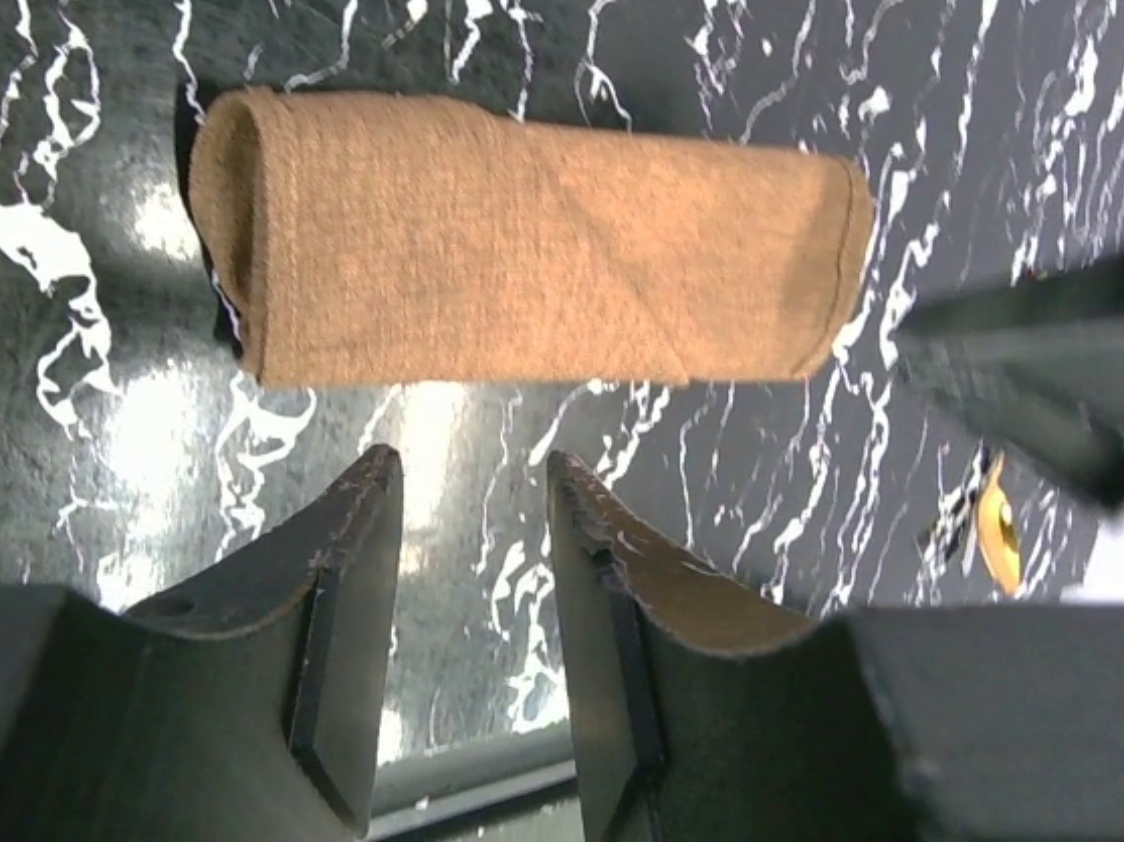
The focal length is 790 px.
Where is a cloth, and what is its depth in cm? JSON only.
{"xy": [398, 241], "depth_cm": 20.8}
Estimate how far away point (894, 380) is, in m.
0.42
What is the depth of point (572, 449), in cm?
30.3
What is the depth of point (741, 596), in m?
0.08
